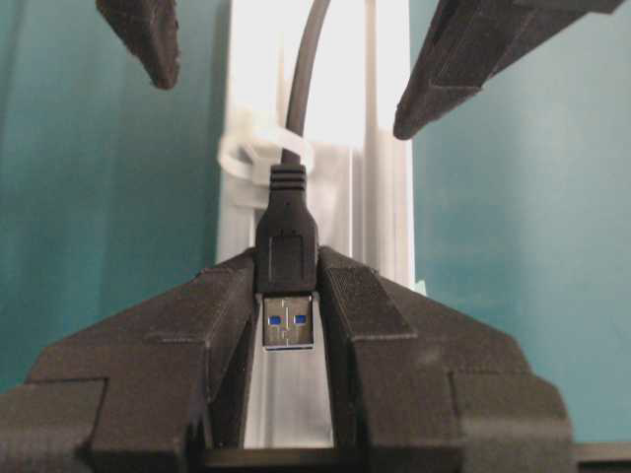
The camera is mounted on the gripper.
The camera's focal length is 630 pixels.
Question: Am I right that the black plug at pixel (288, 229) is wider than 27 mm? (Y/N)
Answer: N

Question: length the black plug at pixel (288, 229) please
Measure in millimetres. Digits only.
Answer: 35

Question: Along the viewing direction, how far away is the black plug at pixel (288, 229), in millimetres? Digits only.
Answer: 159

